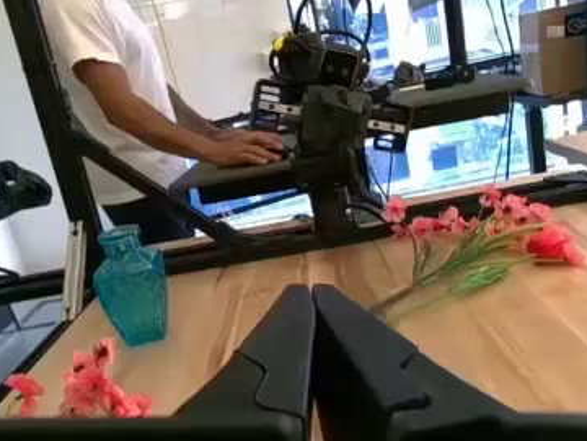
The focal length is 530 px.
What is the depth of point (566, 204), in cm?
74.0
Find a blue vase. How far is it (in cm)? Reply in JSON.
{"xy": [131, 289], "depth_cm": 57.1}
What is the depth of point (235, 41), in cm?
323.2
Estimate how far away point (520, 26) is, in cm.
247.1
